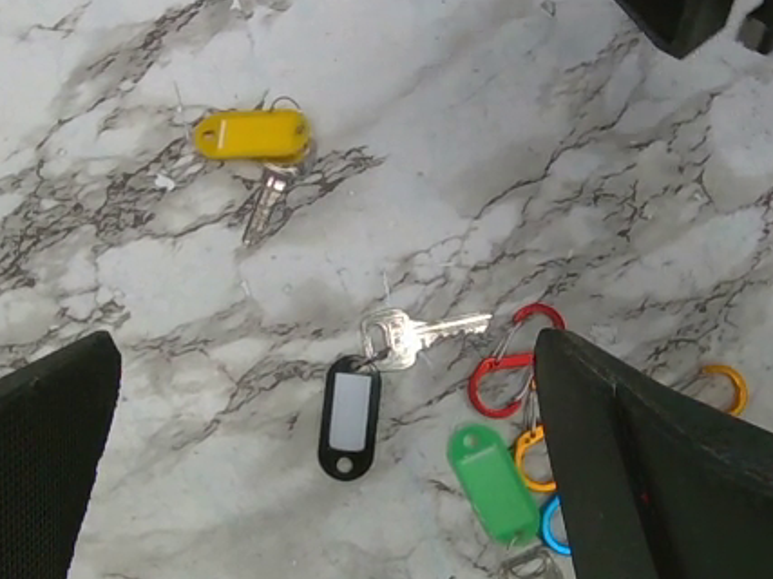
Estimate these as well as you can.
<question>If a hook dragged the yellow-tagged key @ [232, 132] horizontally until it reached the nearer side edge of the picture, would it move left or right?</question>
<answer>left</answer>
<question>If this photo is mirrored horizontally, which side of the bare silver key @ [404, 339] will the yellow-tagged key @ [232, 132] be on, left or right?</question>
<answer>right</answer>
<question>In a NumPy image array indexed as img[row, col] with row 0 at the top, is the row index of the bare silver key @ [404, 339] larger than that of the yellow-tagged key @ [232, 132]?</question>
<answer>yes</answer>
